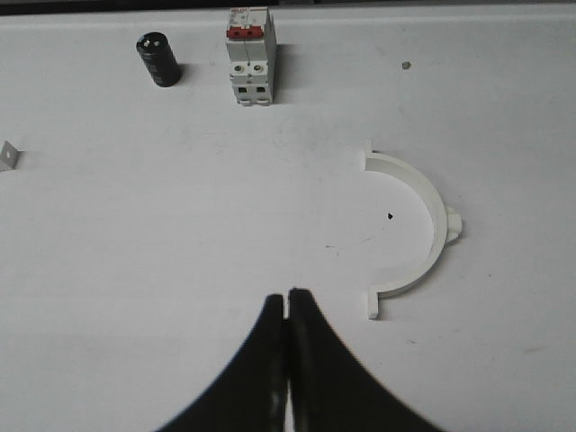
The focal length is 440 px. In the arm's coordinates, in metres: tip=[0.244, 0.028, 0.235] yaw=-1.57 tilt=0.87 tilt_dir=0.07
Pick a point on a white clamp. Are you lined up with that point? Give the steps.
White clamp: pixel (446, 220)
Spot straight below the gripper: (322, 405)
Error right in the image ~ 0.105 m
Error up in the image ~ 0.128 m
Image right, in the arm's axes = (cos(yaw), sin(yaw)) = (cos(-1.57), sin(-1.57)) = (0.001, -1.000)
Image up, in the arm's axes = (-sin(yaw), cos(yaw)) = (1.000, 0.001)
Move = error right * image right + error up * image up = 0.105 * (0.001, -1.000) + 0.128 * (1.000, 0.001) = (0.128, -0.105) m
Goal = tip + move = (0.244, 0.028) + (0.128, -0.105) = (0.372, -0.077) m
Length of the move = sqrt(0.128**2 + (-0.105)**2) = 0.166 m
Lined up (within 0.02 m)? 0.166 >= 0.02, so no
